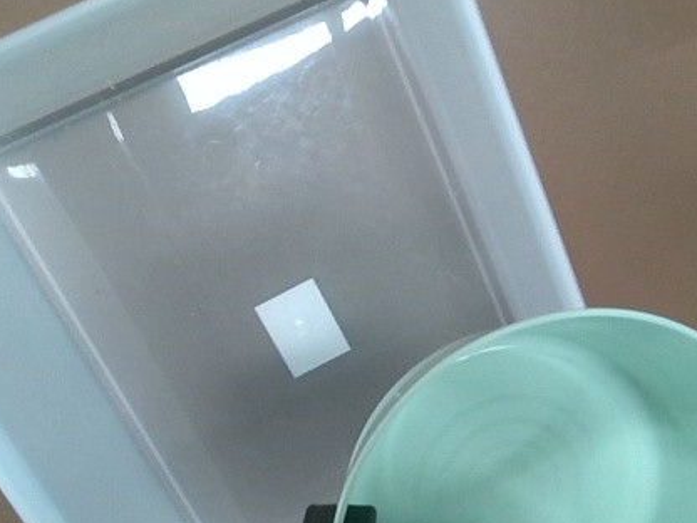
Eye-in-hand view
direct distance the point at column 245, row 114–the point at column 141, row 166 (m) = 0.06
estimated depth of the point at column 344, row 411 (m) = 0.36
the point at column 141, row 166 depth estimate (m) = 0.33
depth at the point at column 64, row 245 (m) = 0.34
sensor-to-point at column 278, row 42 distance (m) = 0.33
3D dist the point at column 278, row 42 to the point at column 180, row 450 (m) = 0.22
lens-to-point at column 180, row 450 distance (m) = 0.36
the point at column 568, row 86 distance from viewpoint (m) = 0.34
